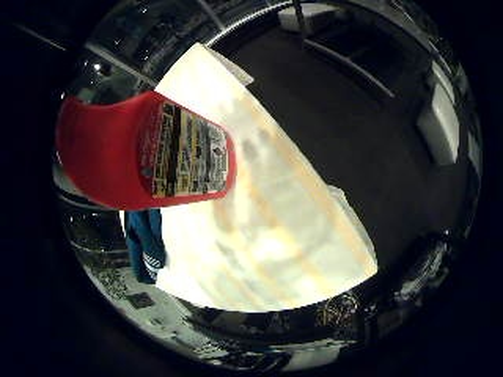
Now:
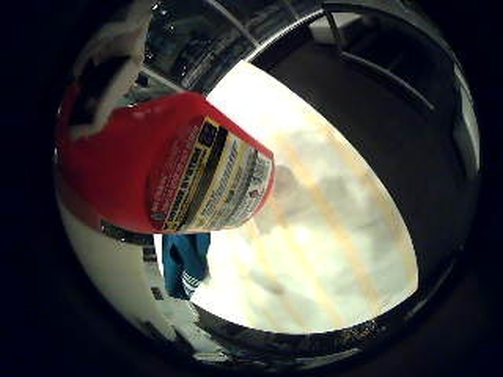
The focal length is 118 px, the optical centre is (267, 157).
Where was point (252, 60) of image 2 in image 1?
[212, 45]
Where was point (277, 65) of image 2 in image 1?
[239, 49]
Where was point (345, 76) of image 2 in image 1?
[304, 63]
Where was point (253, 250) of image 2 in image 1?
[191, 219]
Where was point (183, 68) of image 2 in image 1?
[145, 52]
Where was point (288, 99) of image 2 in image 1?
[222, 78]
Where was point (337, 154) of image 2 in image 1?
[252, 122]
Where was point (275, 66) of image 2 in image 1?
[237, 51]
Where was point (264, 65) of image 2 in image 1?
[224, 50]
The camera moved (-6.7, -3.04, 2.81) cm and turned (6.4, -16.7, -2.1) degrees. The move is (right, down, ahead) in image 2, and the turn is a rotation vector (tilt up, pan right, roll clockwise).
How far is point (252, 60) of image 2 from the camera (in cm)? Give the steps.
Same point in image 1: (212, 45)
Lens distortion: too large to triangulate
Estimated depth ≈ 128.8 cm
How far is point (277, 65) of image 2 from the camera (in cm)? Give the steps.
Same point in image 1: (239, 49)
Lens distortion: too large to triangulate
Estimated depth ≈ 137.6 cm
